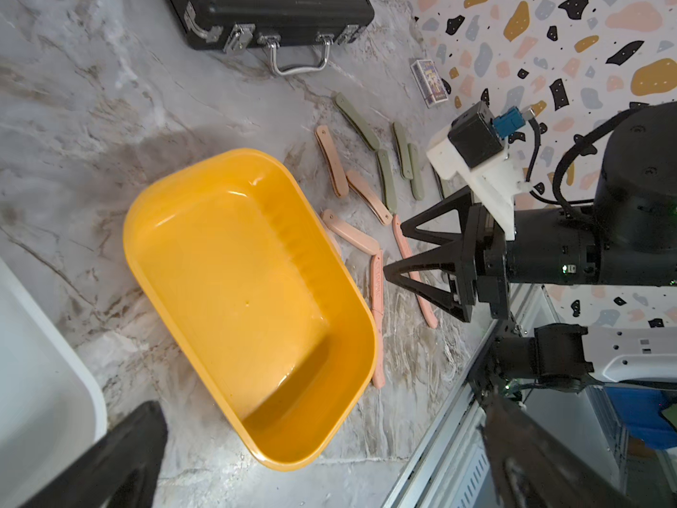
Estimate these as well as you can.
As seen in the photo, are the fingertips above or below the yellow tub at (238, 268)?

below

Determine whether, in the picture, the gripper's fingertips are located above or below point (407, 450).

above

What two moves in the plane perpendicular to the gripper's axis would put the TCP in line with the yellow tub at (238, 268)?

8.6 cm to the left; 9.1 cm down

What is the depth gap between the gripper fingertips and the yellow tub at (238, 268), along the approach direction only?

21.2 cm

